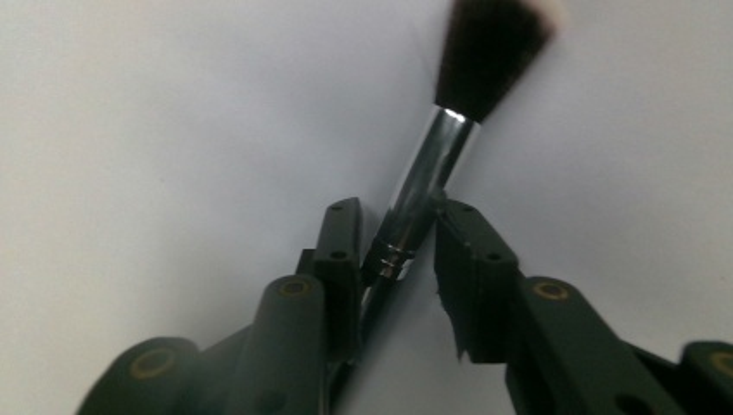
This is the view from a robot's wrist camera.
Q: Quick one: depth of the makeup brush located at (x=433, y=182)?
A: 8.6 cm
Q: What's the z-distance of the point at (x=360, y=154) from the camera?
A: 10.7 cm
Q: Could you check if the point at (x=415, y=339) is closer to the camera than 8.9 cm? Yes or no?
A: No
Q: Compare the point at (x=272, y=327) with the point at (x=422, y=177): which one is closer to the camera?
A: The point at (x=272, y=327)
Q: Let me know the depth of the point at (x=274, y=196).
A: 11.3 cm
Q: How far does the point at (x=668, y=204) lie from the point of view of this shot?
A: 9.7 cm
